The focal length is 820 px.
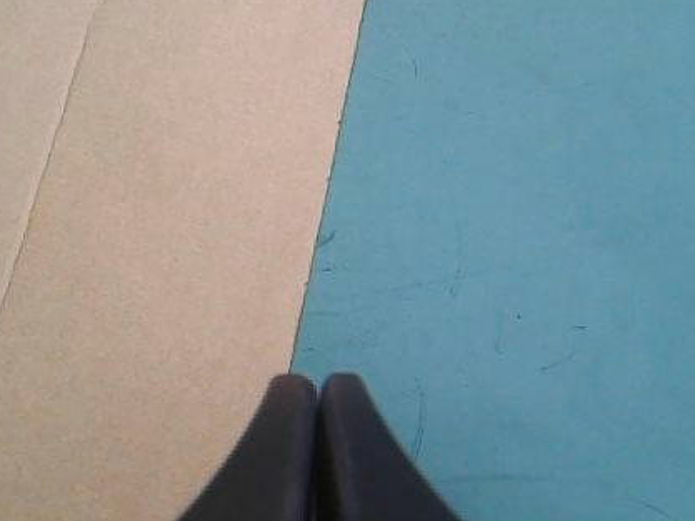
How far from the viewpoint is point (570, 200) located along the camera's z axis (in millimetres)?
286

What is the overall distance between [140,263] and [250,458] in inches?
7.41

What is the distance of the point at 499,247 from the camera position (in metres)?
0.280

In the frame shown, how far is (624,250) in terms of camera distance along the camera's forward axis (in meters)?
0.282

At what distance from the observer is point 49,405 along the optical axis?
0.842 feet

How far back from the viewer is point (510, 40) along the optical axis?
301mm

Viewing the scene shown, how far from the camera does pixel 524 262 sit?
0.279 m

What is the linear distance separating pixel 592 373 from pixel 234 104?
0.498ft

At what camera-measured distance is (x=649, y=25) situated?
11.96 inches

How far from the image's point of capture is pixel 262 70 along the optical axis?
11.59 inches

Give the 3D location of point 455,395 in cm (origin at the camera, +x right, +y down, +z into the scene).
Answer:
(3.4, 4.3, 26.7)

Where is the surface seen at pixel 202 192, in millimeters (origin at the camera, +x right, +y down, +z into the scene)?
(-50, -24, 280)

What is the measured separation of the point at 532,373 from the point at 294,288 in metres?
0.081

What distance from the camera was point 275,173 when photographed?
0.283m

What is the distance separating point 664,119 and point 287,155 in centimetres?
13.3

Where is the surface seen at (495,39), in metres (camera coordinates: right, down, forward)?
(0.054, -0.081, 0.301)

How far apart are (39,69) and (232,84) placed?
0.230ft

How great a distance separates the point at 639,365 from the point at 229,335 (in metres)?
0.132
